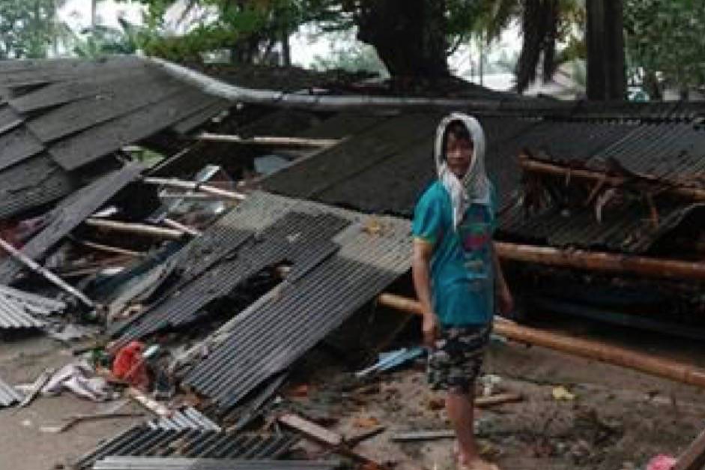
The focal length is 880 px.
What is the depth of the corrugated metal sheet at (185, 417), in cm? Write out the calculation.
Endpoints: (148, 425), (220, 426)
True size ≈ 39.7 cm
Apparent size = sqrt((220 - 148)^2 + (426 - 425)^2) = 72 px
Distance = focal length * true size / apparent size = 880 * 39.7 / 72 = 485.2 cm
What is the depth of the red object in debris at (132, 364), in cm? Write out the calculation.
Endpoints: (134, 340), (134, 387)
True size ≈ 30.9 cm
Apparent size = 387 - 340 = 47 px
Distance = focal length * true size / apparent size = 880 * 30.9 / 47 = 578.6 cm
